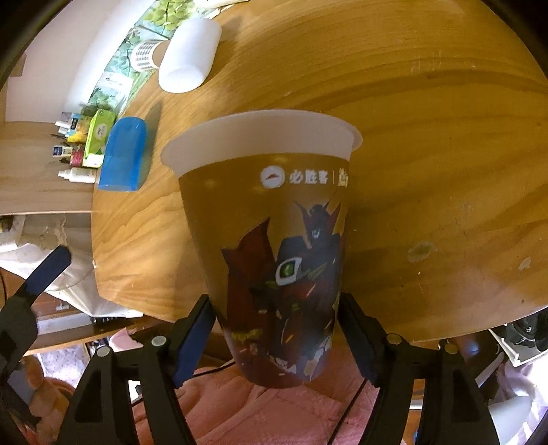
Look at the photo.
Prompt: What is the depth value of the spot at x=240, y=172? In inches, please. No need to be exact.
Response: 2 inches

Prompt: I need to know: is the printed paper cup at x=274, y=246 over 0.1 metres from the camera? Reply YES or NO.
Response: NO

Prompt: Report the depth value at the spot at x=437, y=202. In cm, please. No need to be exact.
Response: 9 centimetres

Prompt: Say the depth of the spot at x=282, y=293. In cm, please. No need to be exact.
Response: 7 centimetres

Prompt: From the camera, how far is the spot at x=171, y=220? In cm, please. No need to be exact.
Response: 20 centimetres

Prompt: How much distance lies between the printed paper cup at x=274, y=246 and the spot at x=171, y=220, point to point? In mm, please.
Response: 176 millimetres

